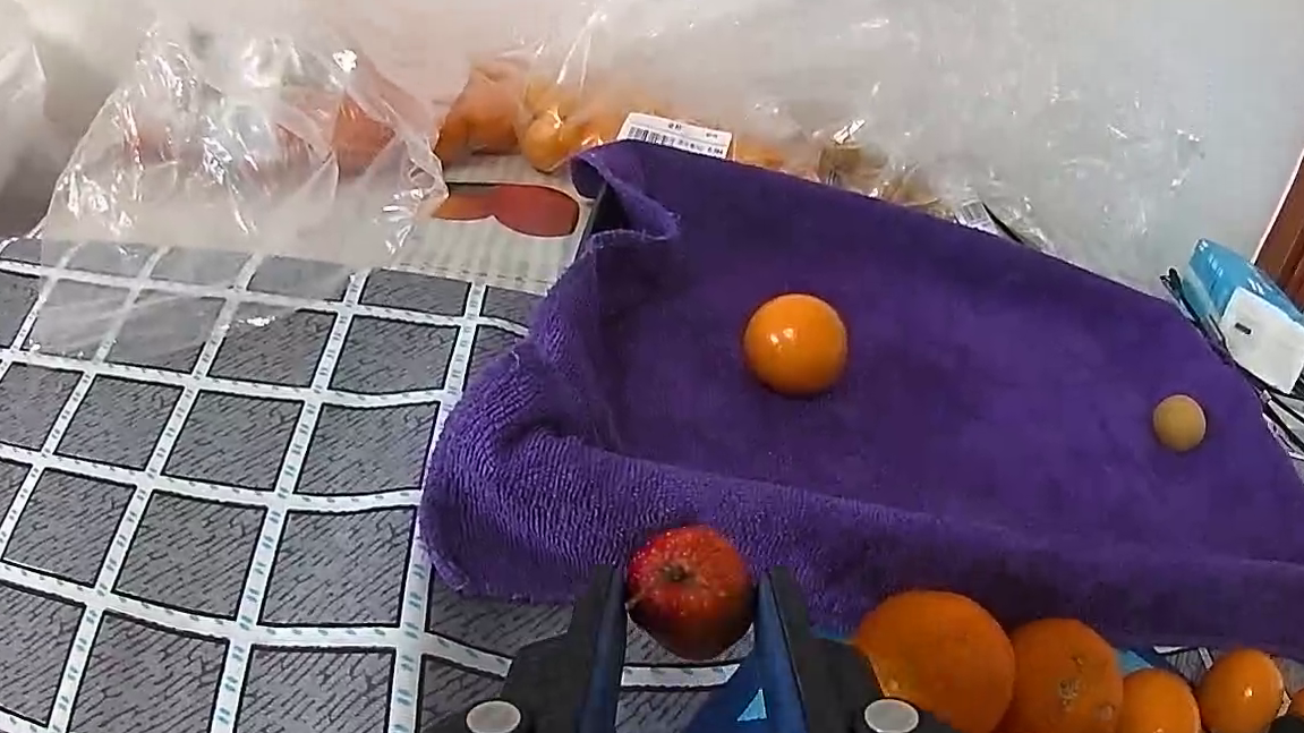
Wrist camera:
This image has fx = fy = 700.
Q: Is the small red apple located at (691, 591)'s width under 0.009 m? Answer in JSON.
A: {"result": false}
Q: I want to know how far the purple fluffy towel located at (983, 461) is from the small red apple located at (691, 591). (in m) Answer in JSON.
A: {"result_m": 0.159}
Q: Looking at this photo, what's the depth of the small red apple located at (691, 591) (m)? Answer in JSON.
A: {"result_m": 0.111}
